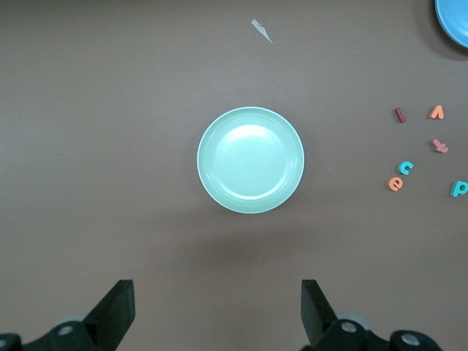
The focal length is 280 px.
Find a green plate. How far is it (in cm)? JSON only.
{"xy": [251, 151], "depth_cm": 53.7}
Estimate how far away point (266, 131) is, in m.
0.531
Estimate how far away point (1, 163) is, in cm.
55.5
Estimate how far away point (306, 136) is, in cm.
53.9
